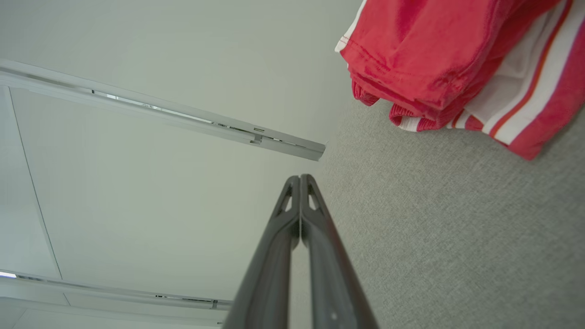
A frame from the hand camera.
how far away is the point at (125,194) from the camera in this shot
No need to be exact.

Roughly 835 millimeters from the viewpoint.

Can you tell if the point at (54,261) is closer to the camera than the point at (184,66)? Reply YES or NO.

NO

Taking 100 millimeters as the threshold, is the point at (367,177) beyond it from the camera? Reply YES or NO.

YES

